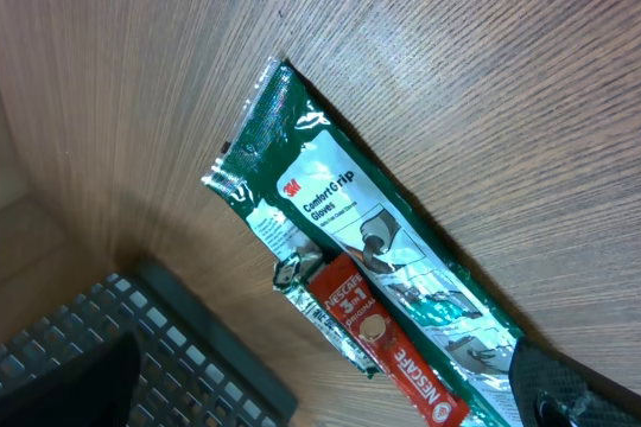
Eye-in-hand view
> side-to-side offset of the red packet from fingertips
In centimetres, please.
1 centimetre right
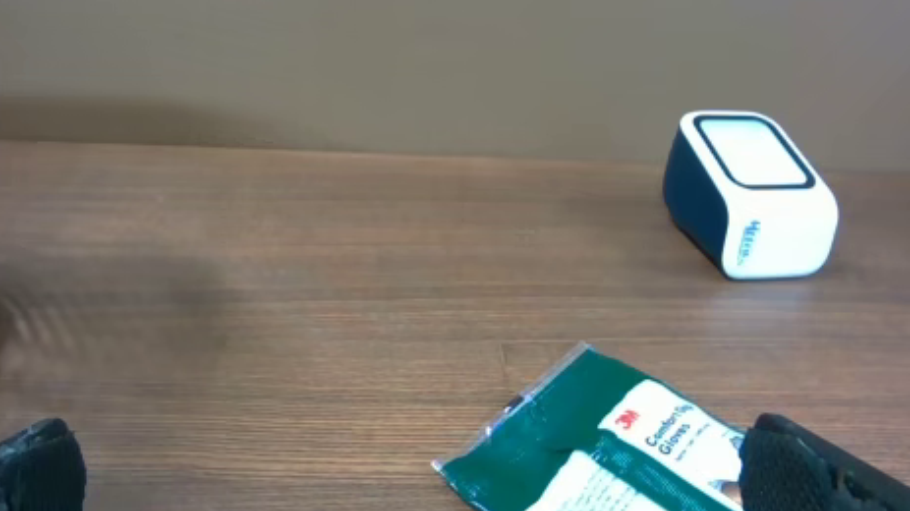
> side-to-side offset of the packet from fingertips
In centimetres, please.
9 centimetres right
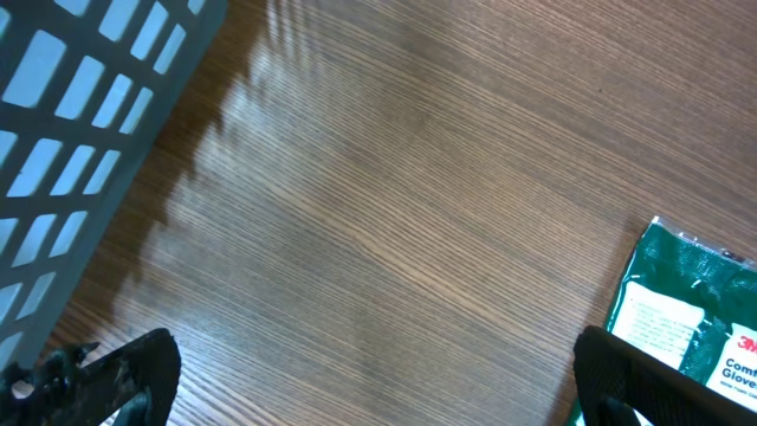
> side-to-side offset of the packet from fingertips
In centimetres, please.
20 centimetres right
